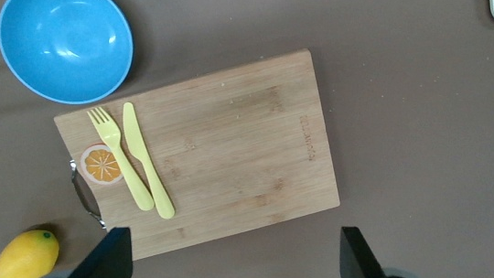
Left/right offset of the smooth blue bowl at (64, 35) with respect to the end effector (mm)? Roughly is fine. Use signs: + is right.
-213
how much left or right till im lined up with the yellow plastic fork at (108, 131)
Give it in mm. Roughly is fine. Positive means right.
-178
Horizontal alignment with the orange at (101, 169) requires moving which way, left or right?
left
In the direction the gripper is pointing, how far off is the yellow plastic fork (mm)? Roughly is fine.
276
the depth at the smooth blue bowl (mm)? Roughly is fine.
403
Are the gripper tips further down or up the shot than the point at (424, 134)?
down
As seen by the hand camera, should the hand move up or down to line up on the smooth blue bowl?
up
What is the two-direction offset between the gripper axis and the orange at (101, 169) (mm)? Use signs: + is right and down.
(-194, 52)
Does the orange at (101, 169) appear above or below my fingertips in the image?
above
